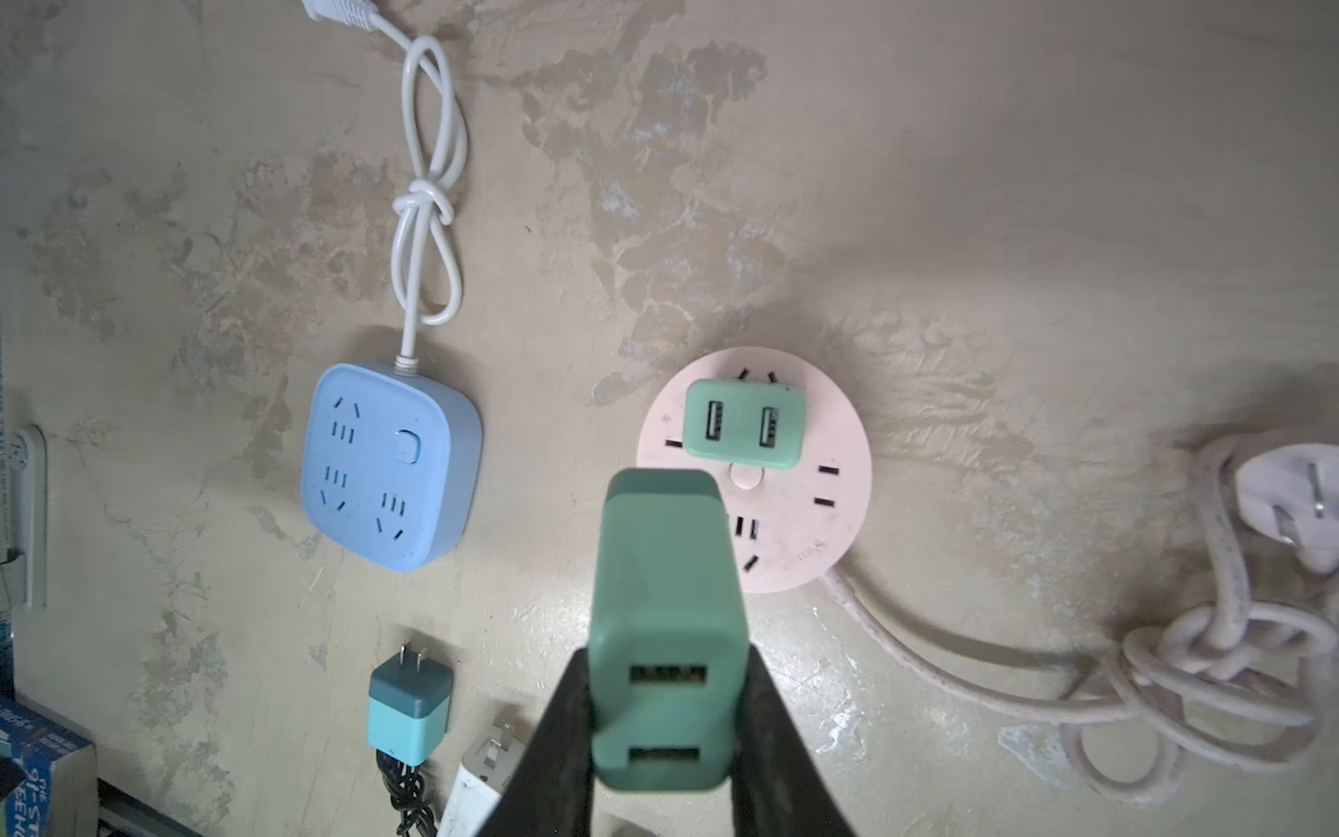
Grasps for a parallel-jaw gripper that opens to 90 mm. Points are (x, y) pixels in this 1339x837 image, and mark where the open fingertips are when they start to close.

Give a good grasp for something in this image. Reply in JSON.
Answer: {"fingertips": [[392, 301], [460, 325]]}

